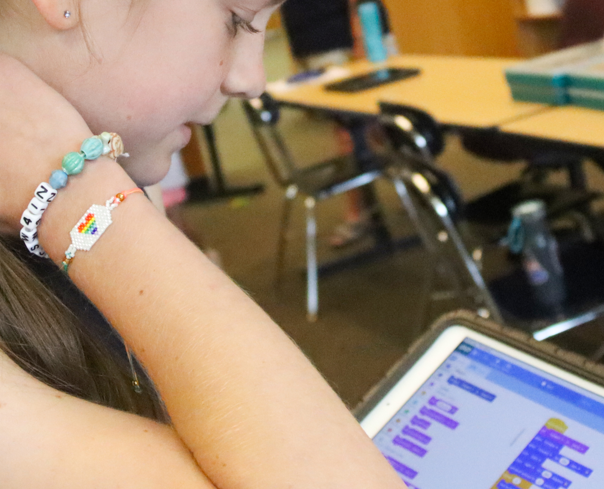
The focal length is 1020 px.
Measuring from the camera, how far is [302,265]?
15.0ft

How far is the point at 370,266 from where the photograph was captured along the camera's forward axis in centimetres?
439

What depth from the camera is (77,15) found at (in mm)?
682

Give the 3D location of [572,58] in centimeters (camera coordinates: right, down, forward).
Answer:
(80, -55, 302)

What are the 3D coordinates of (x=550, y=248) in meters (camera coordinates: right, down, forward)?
(0.62, 0.01, 2.57)

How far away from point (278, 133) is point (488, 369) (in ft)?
11.4

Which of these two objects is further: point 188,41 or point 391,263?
point 391,263

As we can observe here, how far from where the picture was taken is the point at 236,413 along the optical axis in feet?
1.90

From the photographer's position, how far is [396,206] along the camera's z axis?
16.7ft

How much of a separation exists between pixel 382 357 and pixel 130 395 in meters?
2.70

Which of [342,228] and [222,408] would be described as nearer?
[222,408]

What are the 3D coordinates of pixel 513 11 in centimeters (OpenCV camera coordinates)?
(137, -152, 662)

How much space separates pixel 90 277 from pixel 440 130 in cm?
246

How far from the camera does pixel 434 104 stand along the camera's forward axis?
3.27m

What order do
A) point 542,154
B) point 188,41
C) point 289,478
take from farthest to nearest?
point 542,154 → point 188,41 → point 289,478

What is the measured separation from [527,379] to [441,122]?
226 cm

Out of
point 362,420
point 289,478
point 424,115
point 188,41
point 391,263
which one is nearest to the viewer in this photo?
point 289,478

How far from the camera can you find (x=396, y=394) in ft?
2.86

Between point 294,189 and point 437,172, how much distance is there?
1504 millimetres

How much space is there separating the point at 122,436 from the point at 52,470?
0.14 feet

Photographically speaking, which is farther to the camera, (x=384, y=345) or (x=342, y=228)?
(x=342, y=228)

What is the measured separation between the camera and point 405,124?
2939mm

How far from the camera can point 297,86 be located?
426 centimetres
